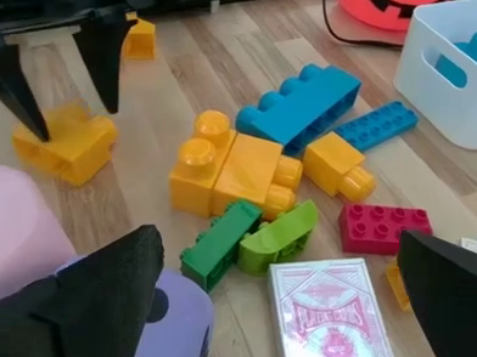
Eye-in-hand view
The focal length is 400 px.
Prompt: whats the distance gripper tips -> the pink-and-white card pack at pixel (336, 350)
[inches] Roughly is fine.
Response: Approximately 6 in

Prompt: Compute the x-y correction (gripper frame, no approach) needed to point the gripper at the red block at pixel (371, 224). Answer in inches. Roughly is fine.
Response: Right: 3 in, then down: 3 in

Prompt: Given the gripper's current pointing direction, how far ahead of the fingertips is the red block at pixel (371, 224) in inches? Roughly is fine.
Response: Approximately 6 in

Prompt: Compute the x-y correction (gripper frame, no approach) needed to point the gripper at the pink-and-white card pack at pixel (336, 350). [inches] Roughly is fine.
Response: Right: 2 in, then down: 5 in

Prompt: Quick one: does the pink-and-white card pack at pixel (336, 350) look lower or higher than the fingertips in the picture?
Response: Lower

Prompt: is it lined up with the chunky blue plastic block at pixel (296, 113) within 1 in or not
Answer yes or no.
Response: No

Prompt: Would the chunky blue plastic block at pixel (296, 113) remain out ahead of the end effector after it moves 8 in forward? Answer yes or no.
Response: Yes

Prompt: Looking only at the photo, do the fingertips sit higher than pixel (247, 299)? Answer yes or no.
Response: Yes

